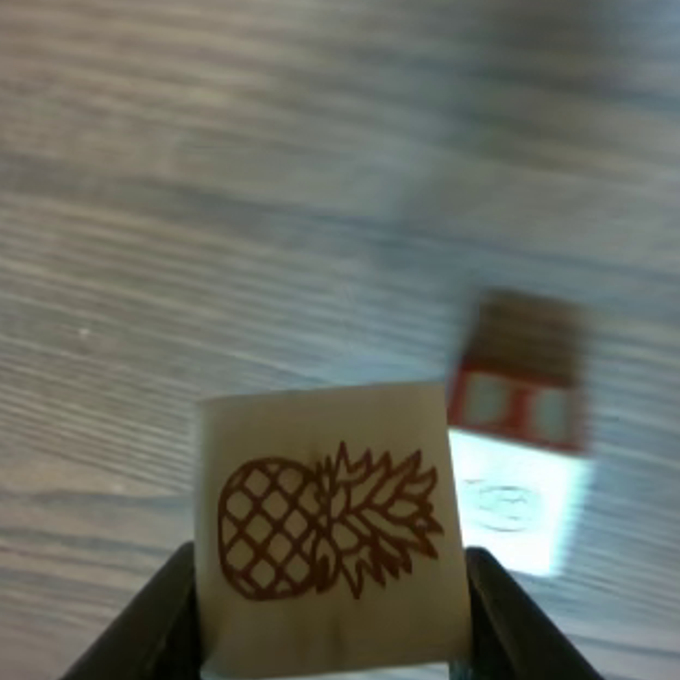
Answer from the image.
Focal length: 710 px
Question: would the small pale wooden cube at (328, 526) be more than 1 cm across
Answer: Yes

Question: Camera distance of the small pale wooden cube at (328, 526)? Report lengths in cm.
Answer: 8.0 cm or so.

